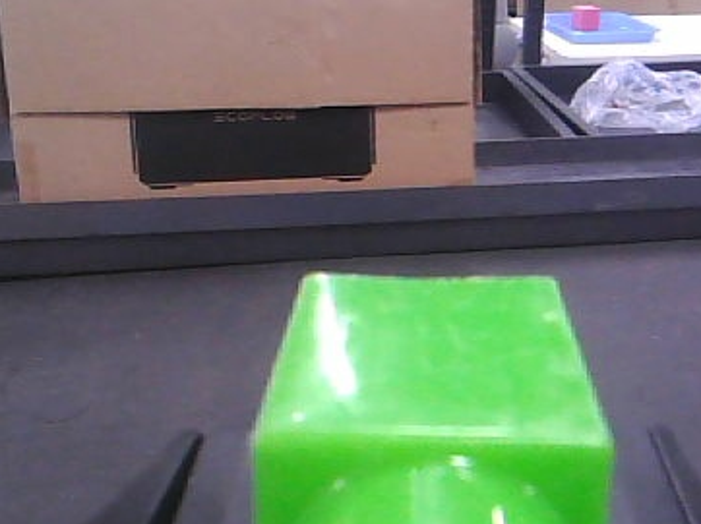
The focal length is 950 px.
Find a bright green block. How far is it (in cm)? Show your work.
Position in the image: (436, 451)
Edges: (256, 500), (607, 500)
Apparent span = 607 - 256 = 351 px
True span ≈ 3.2 cm
Depth = focal length × true span / apparent span = 950 × 3.2 / 351 = 8.7 cm
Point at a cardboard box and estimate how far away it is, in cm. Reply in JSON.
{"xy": [148, 87], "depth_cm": 89.9}
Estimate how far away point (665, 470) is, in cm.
10.2
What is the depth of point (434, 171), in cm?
97.7
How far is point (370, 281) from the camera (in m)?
0.11
